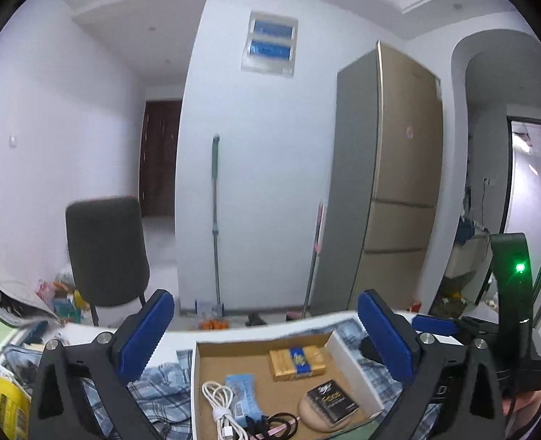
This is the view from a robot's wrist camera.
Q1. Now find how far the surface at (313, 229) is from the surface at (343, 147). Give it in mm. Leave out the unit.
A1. 566

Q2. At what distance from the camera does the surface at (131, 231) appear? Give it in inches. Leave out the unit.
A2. 31.5

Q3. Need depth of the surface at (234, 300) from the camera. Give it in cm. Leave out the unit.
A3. 144.5

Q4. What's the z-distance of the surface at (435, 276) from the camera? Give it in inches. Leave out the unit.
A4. 51.4

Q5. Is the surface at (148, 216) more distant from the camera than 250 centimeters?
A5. yep

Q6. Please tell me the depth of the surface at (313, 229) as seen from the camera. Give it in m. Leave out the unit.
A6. 1.441

